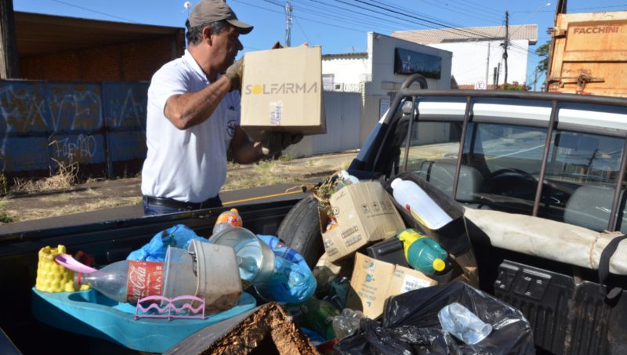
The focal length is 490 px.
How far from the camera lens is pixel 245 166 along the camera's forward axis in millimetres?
15555

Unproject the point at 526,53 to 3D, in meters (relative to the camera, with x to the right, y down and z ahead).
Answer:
(24.43, -14.21, 56.66)

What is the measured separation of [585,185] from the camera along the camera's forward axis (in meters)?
2.55

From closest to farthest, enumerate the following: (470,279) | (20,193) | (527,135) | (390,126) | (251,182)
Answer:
(470,279), (527,135), (390,126), (20,193), (251,182)

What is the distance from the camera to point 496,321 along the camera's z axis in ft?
6.00

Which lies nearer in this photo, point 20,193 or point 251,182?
point 20,193

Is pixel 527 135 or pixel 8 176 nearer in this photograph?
pixel 527 135

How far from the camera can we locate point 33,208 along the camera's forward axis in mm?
9281

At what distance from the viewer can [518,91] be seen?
257 cm

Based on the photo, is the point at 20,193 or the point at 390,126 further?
the point at 20,193

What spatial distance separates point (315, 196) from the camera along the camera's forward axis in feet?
9.25

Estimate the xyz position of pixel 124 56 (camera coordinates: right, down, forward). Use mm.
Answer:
(-6986, -4455, 18219)

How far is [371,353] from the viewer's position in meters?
1.64

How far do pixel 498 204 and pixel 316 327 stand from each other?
4.01 feet

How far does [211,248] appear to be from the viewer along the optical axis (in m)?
1.78

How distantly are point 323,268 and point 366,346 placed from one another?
906 mm

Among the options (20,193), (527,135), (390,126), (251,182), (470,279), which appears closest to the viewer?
(470,279)

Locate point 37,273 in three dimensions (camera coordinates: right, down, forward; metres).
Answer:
(-1.07, 0.37, 1.92)

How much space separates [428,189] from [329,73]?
24.6 metres

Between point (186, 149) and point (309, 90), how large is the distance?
80 cm

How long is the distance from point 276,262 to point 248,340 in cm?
84

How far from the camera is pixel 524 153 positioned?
9.48ft

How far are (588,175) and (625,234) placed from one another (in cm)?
64
